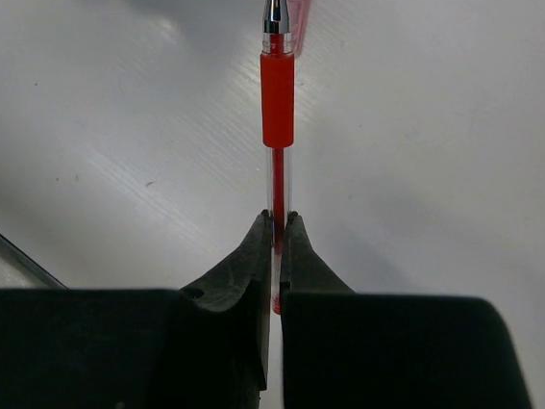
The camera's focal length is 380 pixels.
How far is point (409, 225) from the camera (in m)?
0.274
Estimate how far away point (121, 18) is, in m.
0.276
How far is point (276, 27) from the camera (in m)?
0.114
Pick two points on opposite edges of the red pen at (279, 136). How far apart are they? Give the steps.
True span ≈ 1.1 cm
Opposite edges: (262, 136), (293, 136)
Span in pixels = 293 − 262 = 31 px
